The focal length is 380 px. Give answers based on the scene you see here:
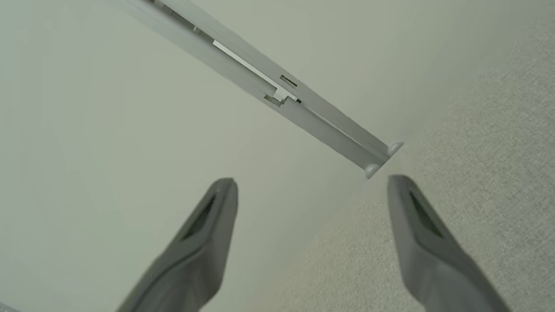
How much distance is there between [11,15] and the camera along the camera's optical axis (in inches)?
28.96

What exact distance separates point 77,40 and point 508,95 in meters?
0.740

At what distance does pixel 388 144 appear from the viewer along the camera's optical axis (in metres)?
0.771

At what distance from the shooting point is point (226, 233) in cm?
9.9

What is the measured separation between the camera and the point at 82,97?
0.803m

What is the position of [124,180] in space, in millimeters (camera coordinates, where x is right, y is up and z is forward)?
(-349, -58, 892)

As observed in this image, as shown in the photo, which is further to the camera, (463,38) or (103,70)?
(103,70)

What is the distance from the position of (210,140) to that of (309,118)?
0.218 metres

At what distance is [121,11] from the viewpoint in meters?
0.711

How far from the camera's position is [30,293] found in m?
1.118

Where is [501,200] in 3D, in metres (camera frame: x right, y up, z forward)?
(0.161, -0.032, 0.264)

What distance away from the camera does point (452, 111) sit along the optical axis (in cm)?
39.9

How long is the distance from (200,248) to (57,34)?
810 mm

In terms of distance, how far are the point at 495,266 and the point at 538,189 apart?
0.059m

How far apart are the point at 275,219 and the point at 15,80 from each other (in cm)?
62.2

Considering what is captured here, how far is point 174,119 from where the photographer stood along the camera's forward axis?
0.803 meters

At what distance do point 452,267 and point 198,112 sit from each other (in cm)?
75.1

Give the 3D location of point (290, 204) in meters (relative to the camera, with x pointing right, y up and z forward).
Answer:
(0.030, -0.113, 0.877)

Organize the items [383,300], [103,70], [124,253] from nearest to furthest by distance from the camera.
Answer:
[383,300] → [103,70] → [124,253]

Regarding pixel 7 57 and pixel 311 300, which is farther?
pixel 7 57

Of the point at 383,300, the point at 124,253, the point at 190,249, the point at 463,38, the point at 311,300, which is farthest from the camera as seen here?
the point at 124,253

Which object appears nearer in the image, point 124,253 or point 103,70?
point 103,70

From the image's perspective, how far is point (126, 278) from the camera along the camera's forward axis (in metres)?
1.046
